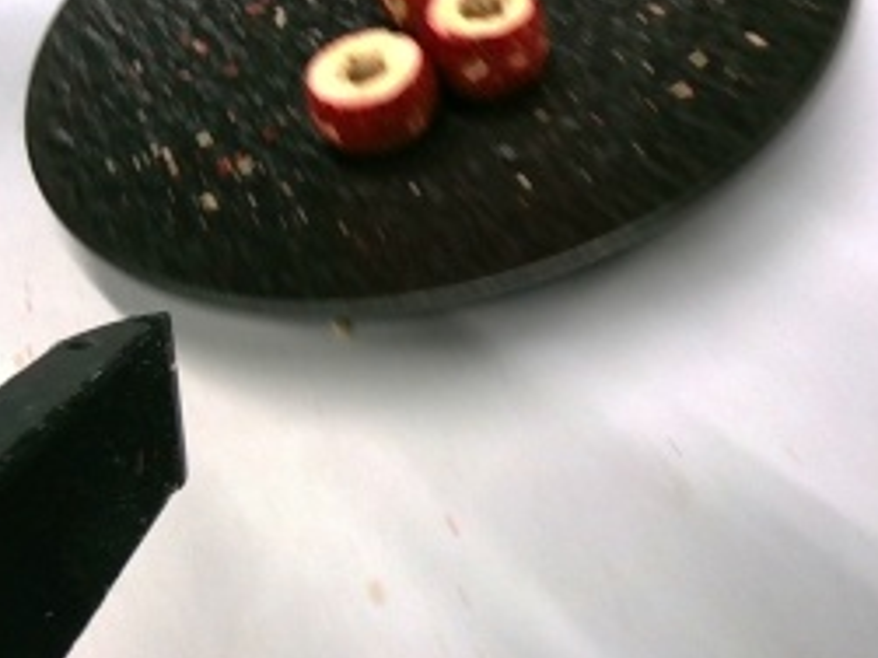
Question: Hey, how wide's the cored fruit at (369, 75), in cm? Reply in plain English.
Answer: Just about 2.9cm.

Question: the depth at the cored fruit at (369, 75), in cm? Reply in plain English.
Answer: Roughly 17.5cm from the viewpoint.

